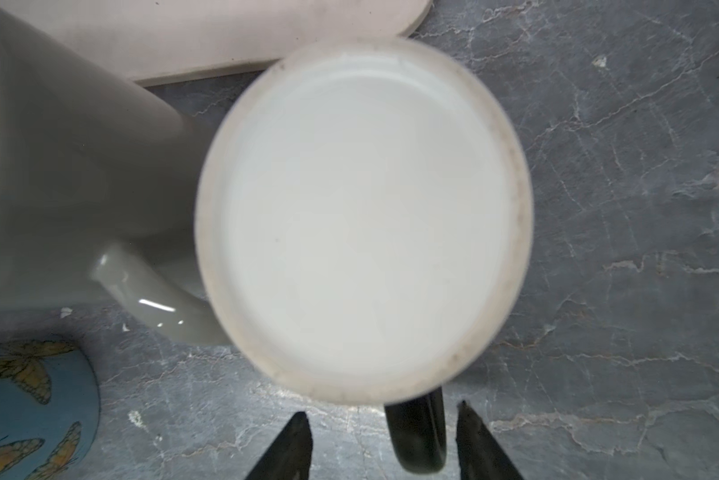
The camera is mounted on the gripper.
How far apart are the jaw tips and the white mug near column 363, row 218?
6.7 centimetres

On which side, left or right, of the fingers is the grey mug near column 58, row 186?
left

If I'm looking through this camera, how far away is the grey mug near column 58, row 186?
7.1 centimetres

